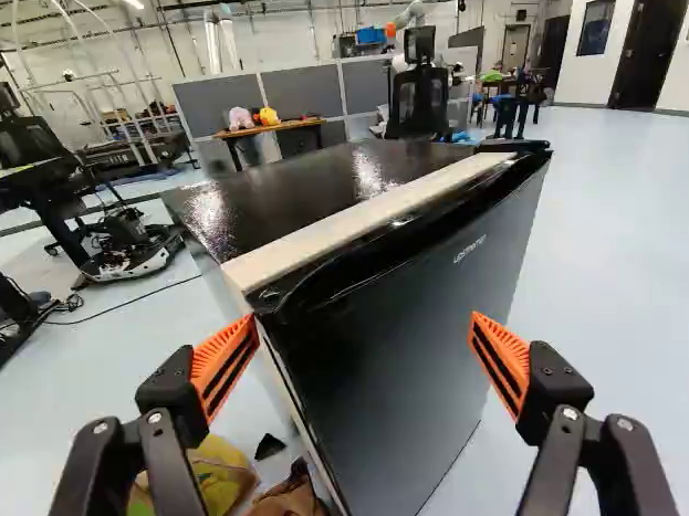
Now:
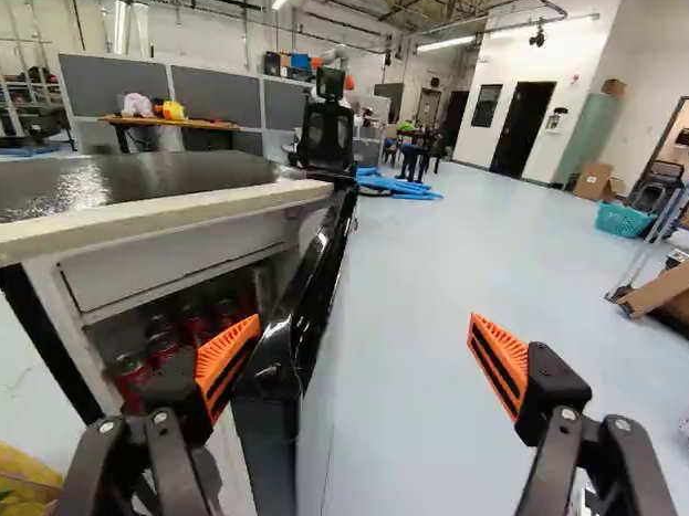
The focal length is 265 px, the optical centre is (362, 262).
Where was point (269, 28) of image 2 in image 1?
[333, 10]
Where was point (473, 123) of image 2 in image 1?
[580, 52]
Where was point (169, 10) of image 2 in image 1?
[244, 21]
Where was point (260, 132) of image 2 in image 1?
[342, 119]
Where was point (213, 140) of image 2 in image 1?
[304, 138]
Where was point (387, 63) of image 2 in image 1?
[461, 8]
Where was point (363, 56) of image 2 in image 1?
[433, 9]
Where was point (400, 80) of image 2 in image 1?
[479, 23]
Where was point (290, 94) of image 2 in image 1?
[368, 72]
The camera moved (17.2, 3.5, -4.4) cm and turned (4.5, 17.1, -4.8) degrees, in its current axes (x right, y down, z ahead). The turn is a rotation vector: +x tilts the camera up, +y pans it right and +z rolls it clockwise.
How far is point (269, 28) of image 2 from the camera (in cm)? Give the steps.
Same point in image 1: (333, 10)
Lens distortion: small
Without the rotation = (333, 10) rotated by (-4.5, -17.1, 4.8) degrees = (274, 28)
Parallax in x = 274 - 269 = 5 px, too small to triangulate
Depth ≈ 637.6 cm
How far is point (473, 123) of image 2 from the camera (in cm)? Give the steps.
Same point in image 1: (580, 52)
Lens distortion: small
Without the rotation = (580, 52) rotated by (-4.5, -17.1, 4.8) degrees = (476, 127)
Parallax in y = 127 - 123 = 4 px, too small to triangulate
Depth ≈ 724.7 cm
